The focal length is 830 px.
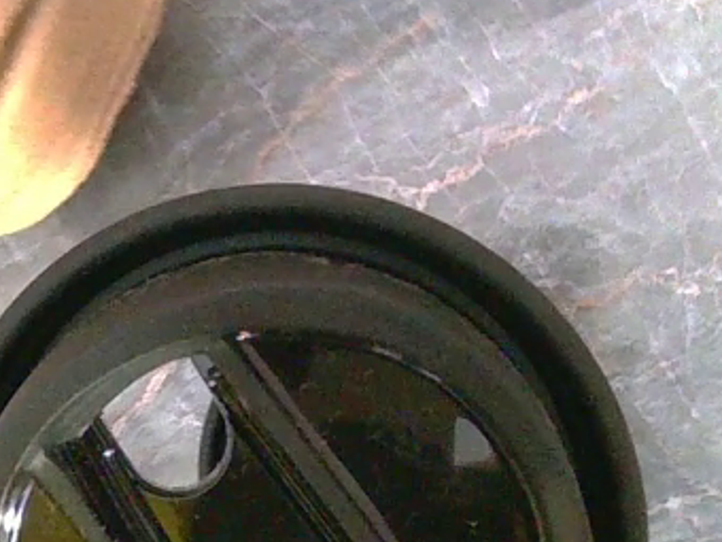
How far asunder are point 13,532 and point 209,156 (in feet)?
0.525

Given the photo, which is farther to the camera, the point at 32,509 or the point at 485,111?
the point at 485,111

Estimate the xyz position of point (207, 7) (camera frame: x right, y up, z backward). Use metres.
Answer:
(-0.044, 0.074, -0.234)

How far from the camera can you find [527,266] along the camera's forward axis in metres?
0.218

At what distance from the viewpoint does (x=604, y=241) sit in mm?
214

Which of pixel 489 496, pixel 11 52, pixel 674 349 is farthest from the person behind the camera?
pixel 674 349

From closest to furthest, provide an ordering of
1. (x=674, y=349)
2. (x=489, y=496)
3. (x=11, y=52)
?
(x=489, y=496) < (x=11, y=52) < (x=674, y=349)

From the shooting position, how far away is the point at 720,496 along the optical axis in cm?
20.9

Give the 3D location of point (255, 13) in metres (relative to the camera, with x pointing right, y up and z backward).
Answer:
(-0.030, 0.071, -0.231)

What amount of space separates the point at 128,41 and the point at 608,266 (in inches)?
5.05

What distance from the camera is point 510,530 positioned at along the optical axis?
0.086 m

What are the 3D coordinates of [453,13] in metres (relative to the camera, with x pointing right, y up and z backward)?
(0.023, 0.067, -0.221)

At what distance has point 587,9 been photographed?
0.214 meters

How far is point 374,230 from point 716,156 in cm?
14.3

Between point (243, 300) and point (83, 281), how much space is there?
0.025 metres

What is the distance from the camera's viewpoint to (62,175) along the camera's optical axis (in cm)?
19.0

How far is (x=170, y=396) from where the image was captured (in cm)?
23.7

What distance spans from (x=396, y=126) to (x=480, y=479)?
151mm

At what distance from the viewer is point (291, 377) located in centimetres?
8.5

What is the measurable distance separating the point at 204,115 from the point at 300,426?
16.6cm

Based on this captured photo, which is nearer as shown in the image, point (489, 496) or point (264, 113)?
point (489, 496)

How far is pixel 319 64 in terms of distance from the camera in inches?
8.97

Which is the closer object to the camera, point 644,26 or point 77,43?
point 77,43
